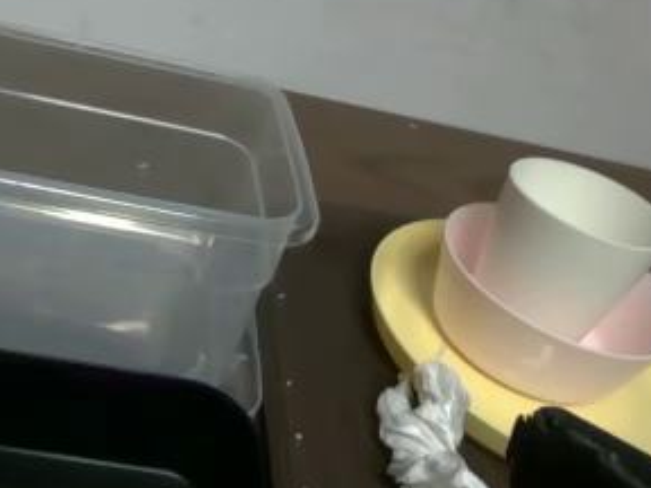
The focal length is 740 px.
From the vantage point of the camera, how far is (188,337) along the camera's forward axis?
0.288m

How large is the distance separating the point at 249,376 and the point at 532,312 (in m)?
0.140

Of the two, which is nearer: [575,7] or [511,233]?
[511,233]

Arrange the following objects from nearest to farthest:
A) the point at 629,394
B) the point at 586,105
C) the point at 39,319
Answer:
the point at 39,319 → the point at 629,394 → the point at 586,105

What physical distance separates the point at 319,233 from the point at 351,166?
0.354 ft

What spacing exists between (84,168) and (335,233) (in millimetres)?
160

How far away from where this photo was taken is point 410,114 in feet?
2.136

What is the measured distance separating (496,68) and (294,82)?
16.6 cm

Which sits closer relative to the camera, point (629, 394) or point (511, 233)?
point (511, 233)

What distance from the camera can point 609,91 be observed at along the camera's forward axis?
2.184 ft

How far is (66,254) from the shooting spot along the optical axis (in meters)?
0.250

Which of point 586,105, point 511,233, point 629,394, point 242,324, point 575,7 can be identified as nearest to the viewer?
point 242,324

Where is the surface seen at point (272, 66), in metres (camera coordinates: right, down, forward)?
(-0.045, -0.148, 0.606)

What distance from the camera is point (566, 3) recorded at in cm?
61.3

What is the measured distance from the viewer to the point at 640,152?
2.316 feet

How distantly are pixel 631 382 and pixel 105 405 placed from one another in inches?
11.32

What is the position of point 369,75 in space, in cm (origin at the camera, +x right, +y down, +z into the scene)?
(3.4, -14.1, 62.4)

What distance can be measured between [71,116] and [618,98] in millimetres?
495

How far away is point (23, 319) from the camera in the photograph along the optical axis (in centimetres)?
26.9

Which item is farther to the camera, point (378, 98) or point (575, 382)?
point (378, 98)

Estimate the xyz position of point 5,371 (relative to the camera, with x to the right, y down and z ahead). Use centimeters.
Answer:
(-11.4, 4.6, 24.9)

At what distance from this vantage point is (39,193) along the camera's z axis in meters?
0.231

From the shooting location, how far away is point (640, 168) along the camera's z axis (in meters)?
0.712
